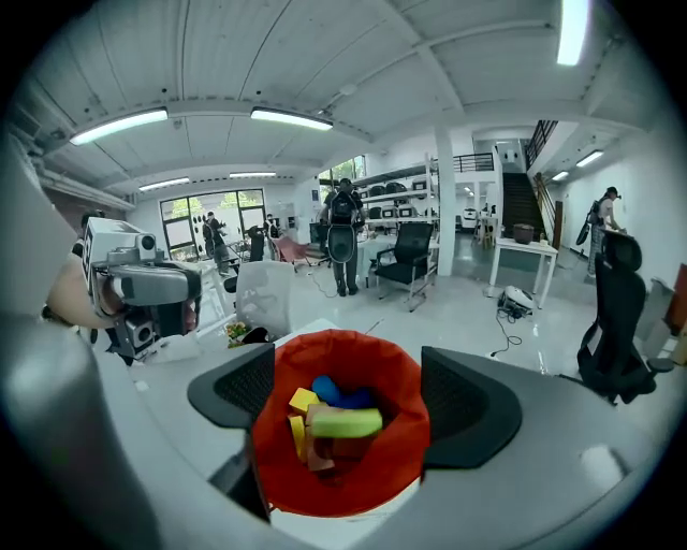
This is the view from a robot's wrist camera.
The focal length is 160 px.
**Question:** How far from the camera would you say point (311, 122) is?
**Answer:** 6.0 ft

**Question:** Compare the depth of point (467, 201) and point (231, 153). Which is farther?
**Answer:** point (467, 201)

**Question:** is point (303, 240) more distant from the lens than point (485, 320)
**Answer:** yes

**Question:** Can you tell if point (483, 240) is more than 7 ft away from the camera?
**Answer:** yes

